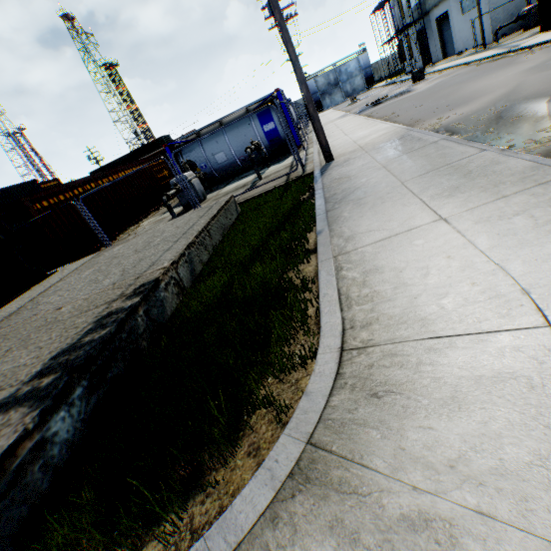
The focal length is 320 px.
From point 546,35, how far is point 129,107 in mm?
75195

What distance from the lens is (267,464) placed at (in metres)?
1.96

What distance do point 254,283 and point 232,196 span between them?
5.14m

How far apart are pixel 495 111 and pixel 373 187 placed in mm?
4534

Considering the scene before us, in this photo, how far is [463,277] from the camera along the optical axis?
8.39ft

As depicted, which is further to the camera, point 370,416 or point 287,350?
point 287,350

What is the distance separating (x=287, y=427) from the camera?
2109 mm

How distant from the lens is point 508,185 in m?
3.54

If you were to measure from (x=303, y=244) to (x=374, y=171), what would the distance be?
2.76 meters

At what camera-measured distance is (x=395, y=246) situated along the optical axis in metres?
3.49

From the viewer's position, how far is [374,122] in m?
13.0

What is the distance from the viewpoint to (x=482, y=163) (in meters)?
4.41

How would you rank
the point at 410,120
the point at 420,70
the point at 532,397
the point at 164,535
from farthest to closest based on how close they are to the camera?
the point at 420,70, the point at 410,120, the point at 164,535, the point at 532,397

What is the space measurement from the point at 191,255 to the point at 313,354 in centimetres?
356

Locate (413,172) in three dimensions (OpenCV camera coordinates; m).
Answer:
(2.41, -1.80, 5.37)

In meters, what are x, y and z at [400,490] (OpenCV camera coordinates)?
(0.59, 1.01, 1.52)

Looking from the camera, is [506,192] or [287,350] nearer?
[287,350]

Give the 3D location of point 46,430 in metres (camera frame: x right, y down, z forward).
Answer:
(-1.82, 1.23, 2.69)

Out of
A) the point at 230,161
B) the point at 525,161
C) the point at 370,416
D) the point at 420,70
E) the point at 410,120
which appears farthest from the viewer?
the point at 420,70

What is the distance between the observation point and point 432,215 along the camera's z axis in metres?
3.73

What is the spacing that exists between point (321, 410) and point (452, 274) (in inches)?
63.2

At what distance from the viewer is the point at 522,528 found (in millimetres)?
1225

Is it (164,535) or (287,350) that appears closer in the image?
(164,535)
